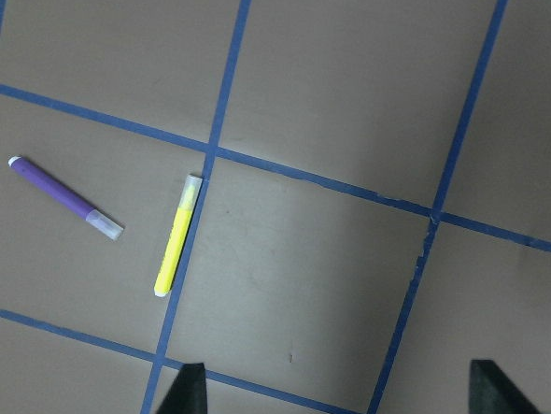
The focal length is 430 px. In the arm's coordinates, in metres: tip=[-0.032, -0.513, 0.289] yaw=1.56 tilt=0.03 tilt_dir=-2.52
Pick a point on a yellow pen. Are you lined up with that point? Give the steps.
Yellow pen: pixel (191, 187)
Going straight down, the gripper lands at: (320, 244)
Offset right in the picture ≈ -0.132 m
Offset up in the picture ≈ 0.063 m
Picture right, in the arm's axes = (cos(yaw), sin(yaw)) = (cos(1.56), sin(1.56)) = (0.011, 1.000)
Picture up, in the arm's axes = (-sin(yaw), cos(yaw)) = (-1.000, 0.011)
Move = offset right · picture right + offset up · picture up = -0.132 · (0.011, 1.000) + 0.063 · (-1.000, 0.011) = (-0.064, -0.131) m
New position = tip + move = (-0.032, -0.513) + (-0.064, -0.131) = (-0.096, -0.644) m
Length of the move = √((-0.064)² + (-0.131)²) = 0.146 m
Lined up (within 0.02 m)? 0.146 ≥ 0.02, so no
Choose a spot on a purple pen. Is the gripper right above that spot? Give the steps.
Purple pen: pixel (20, 164)
Going straight down, the gripper lands at: (320, 244)
Offset right in the picture ≈ -0.307 m
Offset up in the picture ≈ 0.090 m
Picture right, in the arm's axes = (cos(yaw), sin(yaw)) = (cos(1.56), sin(1.56)) = (0.011, 1.000)
Picture up, in the arm's axes = (-sin(yaw), cos(yaw)) = (-1.000, 0.011)
Move = offset right · picture right + offset up · picture up = -0.307 · (0.011, 1.000) + 0.090 · (-1.000, 0.011) = (-0.093, -0.306) m
New position = tip + move = (-0.032, -0.513) + (-0.093, -0.306) = (-0.125, -0.819) m
Length of the move = √((-0.093)² + (-0.306)²) = 0.320 m
Lined up (within 0.02 m)? 0.320 ≥ 0.02, so no
